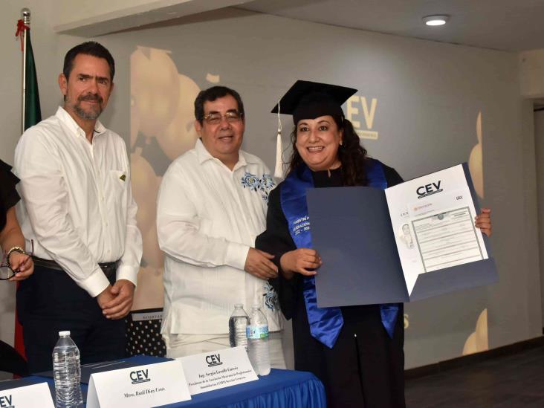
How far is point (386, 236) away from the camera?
2787 millimetres

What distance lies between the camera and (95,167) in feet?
10.1

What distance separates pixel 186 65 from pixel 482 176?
3480 millimetres

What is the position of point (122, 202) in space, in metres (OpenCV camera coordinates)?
(-0.62, -0.01, 3.15)

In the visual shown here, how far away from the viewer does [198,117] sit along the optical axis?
3.42 m

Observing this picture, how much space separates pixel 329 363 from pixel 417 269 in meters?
0.48

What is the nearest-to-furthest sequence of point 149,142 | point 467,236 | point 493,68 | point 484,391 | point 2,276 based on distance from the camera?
1. point 467,236
2. point 2,276
3. point 149,142
4. point 484,391
5. point 493,68

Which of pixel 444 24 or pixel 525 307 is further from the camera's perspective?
pixel 525 307

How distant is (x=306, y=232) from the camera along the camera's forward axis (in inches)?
115

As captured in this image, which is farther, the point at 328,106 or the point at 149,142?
the point at 149,142

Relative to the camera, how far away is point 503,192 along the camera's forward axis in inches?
298

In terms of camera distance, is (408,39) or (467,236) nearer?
(467,236)

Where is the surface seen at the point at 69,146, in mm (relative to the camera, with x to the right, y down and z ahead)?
(-794, -224, 2994)

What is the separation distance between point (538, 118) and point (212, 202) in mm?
6353

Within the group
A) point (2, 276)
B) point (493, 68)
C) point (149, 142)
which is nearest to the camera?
point (2, 276)

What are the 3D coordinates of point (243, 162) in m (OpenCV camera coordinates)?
(-0.13, -0.19, 3.40)

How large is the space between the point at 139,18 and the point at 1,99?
0.88 m

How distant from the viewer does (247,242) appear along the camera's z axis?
10.7 ft

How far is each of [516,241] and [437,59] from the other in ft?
6.79

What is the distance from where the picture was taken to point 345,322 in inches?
112

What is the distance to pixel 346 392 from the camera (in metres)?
2.78

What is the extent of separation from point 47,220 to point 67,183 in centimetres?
18

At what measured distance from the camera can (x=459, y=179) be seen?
2.68 meters
